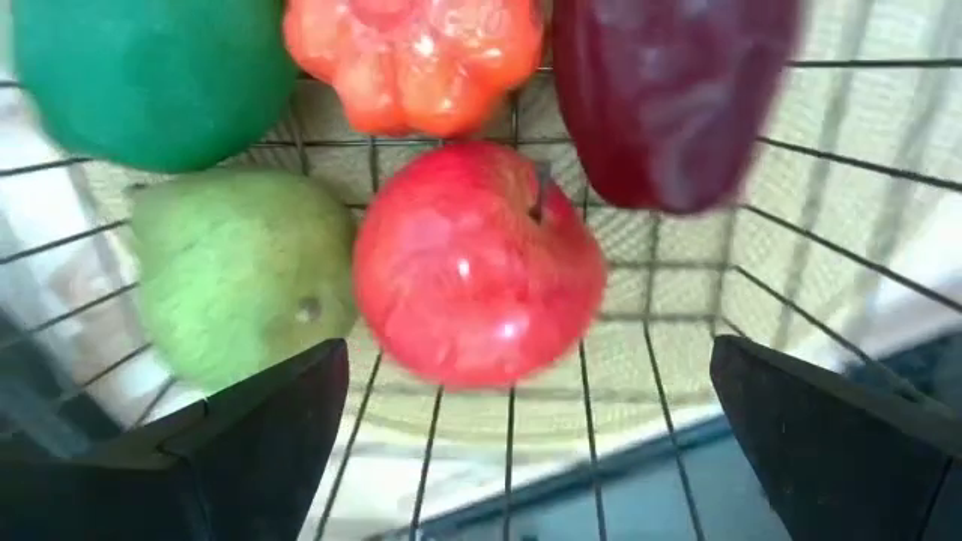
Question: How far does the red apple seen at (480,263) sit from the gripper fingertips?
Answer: 31 mm

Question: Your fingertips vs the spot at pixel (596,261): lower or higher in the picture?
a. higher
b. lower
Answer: b. lower

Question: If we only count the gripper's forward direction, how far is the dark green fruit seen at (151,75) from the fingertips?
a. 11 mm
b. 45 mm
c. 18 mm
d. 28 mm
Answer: b. 45 mm

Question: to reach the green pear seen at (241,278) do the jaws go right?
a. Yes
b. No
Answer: b. No

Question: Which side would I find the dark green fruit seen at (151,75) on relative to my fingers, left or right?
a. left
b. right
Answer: a. left

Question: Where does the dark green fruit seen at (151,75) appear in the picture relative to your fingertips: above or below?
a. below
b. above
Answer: b. above

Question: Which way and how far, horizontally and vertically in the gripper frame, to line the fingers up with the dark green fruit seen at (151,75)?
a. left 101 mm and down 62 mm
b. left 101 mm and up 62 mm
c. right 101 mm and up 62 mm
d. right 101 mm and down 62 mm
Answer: b. left 101 mm and up 62 mm

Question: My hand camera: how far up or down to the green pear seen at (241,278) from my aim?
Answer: Up 3 mm

